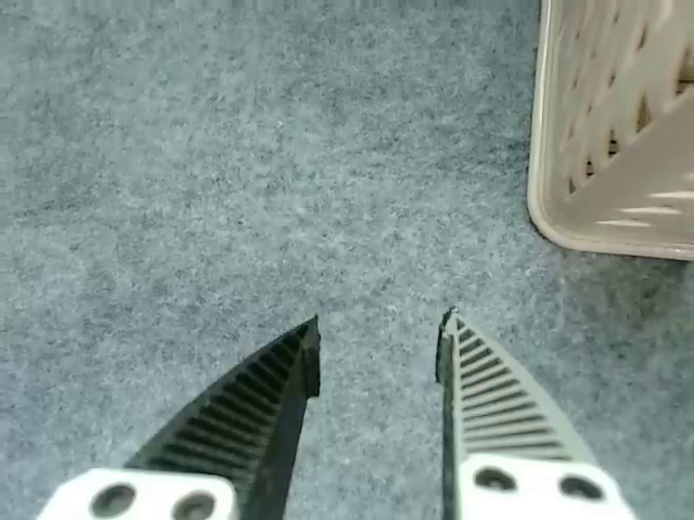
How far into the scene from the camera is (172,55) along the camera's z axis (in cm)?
20.7

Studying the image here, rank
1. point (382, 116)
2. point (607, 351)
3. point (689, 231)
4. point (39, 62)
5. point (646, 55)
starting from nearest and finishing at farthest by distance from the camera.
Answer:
point (646, 55)
point (689, 231)
point (607, 351)
point (382, 116)
point (39, 62)

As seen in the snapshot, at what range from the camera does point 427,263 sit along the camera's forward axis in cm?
18.2

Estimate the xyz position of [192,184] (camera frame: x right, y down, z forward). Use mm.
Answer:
(-62, -30, 197)

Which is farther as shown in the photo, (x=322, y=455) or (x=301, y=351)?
(x=322, y=455)

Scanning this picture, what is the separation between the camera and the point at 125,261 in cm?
19.6

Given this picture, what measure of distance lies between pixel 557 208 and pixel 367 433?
0.102 metres

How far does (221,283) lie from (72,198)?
7.4 cm

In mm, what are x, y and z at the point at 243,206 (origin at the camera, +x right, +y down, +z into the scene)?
(-40, -21, 194)

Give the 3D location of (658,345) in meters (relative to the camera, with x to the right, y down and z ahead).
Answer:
(0.108, 0.030, 0.170)

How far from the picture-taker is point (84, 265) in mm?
197

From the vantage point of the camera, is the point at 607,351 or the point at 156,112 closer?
the point at 607,351

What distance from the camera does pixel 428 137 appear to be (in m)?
0.189

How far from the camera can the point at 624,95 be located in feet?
0.350

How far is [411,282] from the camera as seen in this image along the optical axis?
0.182 metres

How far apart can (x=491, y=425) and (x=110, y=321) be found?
158 mm

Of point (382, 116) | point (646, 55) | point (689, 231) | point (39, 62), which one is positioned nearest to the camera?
point (646, 55)

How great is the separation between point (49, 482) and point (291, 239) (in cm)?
13.0

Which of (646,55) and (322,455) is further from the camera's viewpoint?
(322,455)

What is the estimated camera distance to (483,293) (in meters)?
0.179

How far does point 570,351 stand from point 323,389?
0.089 meters

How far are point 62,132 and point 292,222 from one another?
108 mm

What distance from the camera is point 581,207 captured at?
0.147m
